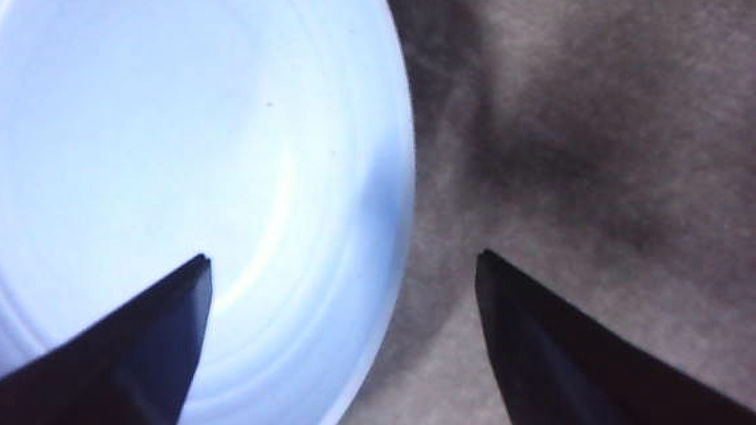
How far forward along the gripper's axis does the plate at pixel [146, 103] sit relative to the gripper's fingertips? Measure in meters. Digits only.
0.070
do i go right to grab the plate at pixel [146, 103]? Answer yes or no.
no
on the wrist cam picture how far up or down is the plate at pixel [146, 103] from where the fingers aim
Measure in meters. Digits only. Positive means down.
-0.013
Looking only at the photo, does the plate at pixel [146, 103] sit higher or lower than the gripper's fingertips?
higher
